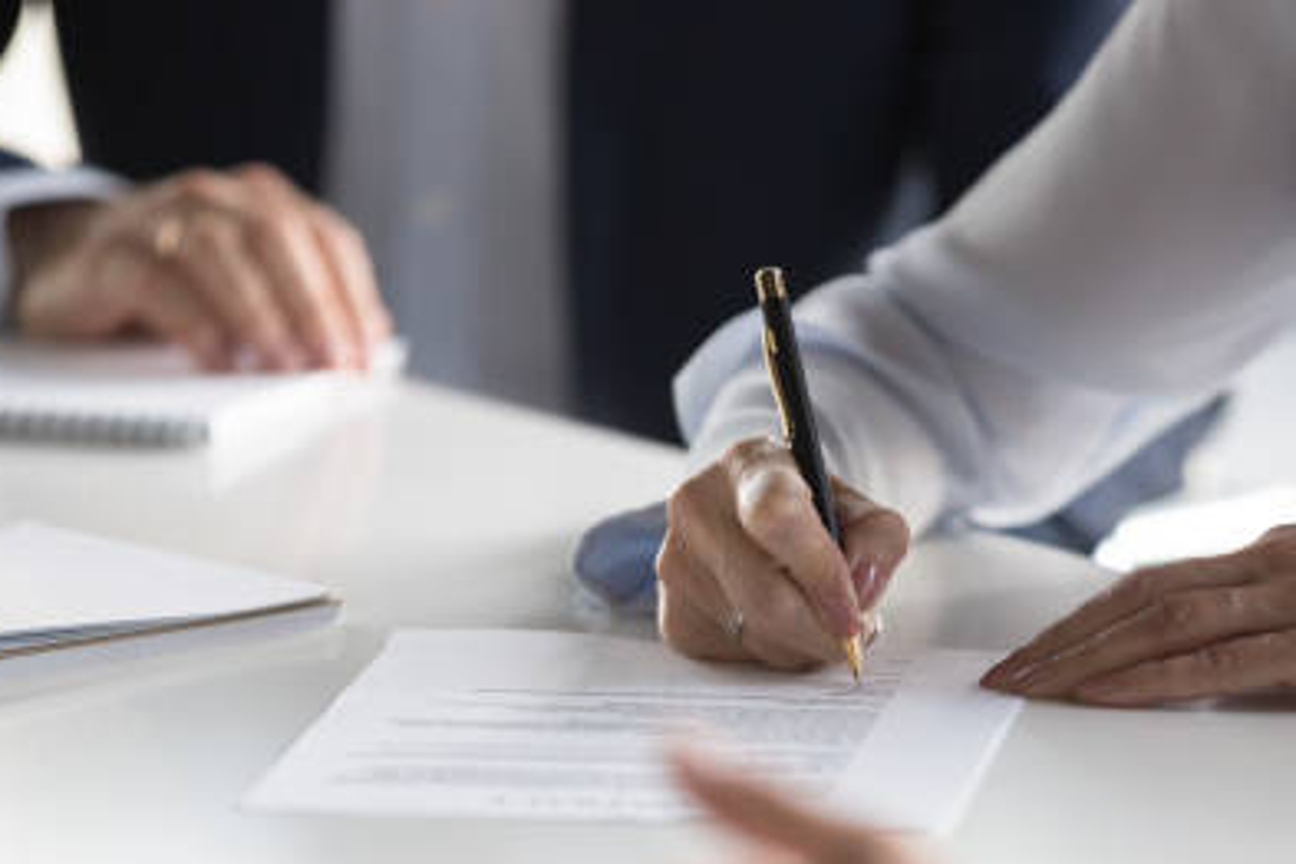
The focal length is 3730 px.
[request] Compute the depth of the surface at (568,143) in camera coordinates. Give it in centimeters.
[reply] 203.7 centimeters
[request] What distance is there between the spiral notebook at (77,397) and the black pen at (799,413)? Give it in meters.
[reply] 0.455 meters
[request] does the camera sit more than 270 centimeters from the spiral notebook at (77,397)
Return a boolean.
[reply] false
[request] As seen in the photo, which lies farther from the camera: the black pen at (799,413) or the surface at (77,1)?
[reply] the surface at (77,1)
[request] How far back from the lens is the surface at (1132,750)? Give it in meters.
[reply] 1.039 meters
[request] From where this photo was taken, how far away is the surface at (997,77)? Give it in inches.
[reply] 74.8 inches
